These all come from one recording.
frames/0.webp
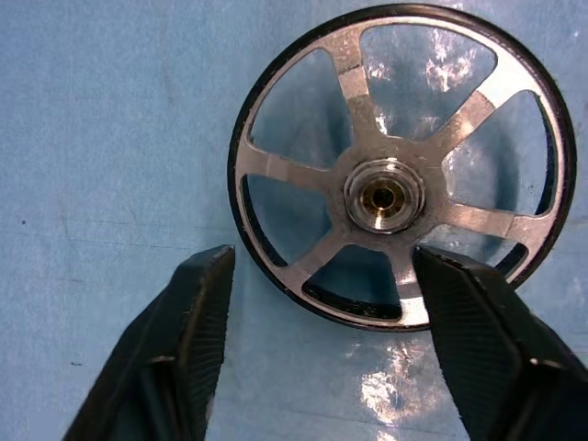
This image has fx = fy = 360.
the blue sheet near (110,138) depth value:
13.7 cm
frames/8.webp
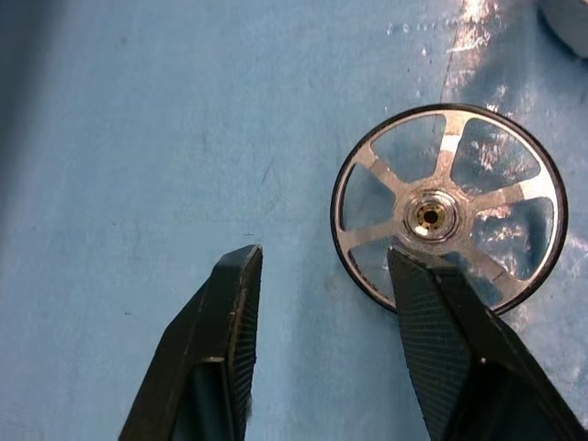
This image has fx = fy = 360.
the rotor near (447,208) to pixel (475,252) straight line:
1.9 cm
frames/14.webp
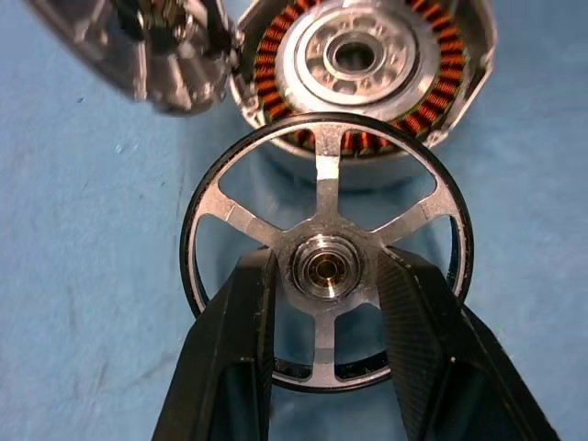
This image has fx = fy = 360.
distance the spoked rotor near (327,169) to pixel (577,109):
11.2 cm
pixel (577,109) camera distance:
14.0 cm
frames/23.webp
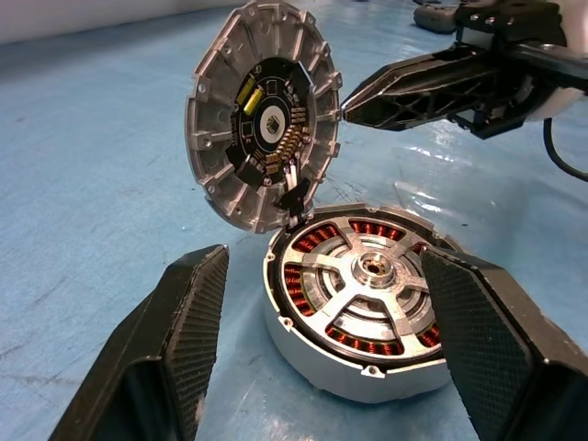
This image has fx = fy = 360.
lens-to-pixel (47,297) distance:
16.1 cm
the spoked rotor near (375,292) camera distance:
14.0 cm
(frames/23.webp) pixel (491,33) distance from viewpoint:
16.5 cm
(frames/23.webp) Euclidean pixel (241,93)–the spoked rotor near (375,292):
9.0 cm
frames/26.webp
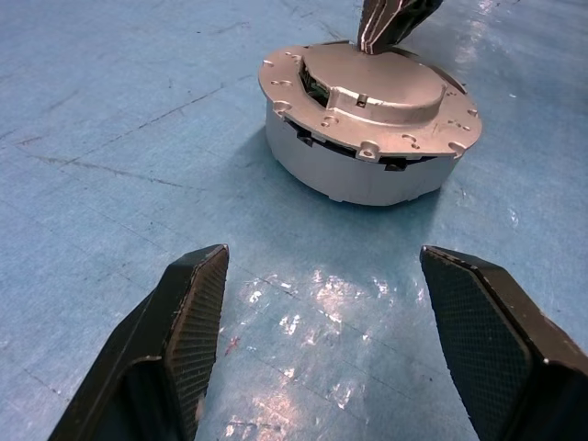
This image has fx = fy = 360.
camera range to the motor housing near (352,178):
13.7 cm
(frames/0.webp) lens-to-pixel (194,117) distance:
12.7 cm
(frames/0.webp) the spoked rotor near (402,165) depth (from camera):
9.4 cm
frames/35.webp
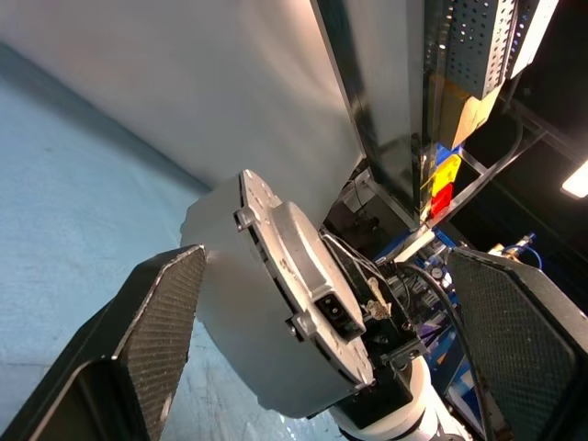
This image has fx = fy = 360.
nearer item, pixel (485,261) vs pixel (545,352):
pixel (545,352)
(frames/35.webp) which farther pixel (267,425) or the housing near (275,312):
pixel (267,425)
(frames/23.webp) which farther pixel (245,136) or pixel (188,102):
pixel (245,136)
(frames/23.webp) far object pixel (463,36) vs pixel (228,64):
pixel (463,36)
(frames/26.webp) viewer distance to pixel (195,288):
7.6 cm
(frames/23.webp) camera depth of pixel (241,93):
13.0 cm
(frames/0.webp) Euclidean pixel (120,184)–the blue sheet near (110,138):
1.8 cm
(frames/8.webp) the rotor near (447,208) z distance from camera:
13.7 cm
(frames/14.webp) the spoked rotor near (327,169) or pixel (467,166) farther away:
pixel (467,166)
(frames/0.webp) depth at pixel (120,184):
13.9 cm
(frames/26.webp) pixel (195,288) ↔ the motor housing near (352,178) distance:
8.1 cm
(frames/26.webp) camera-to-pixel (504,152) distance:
18.9 cm
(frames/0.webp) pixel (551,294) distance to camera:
10.8 cm
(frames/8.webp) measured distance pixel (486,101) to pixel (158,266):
19.1 cm
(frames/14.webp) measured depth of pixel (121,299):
14.4 cm
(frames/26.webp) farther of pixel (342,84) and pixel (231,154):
pixel (231,154)
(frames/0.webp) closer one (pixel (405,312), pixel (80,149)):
pixel (405,312)
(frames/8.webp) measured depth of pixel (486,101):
15.5 cm
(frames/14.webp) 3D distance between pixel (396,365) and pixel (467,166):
8.8 cm
